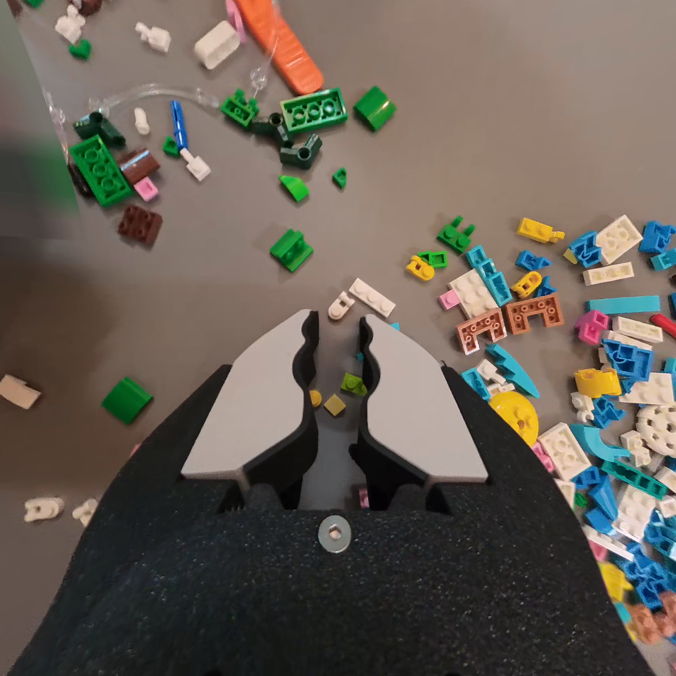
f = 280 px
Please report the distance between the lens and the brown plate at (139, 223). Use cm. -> 14.1 cm
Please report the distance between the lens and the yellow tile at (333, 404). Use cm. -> 14.0 cm
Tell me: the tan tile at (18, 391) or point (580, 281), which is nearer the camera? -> the tan tile at (18, 391)
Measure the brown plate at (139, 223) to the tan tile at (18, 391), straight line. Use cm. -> 9.7 cm
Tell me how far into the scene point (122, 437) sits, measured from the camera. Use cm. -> 13.8 cm
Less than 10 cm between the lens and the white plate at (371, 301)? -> no
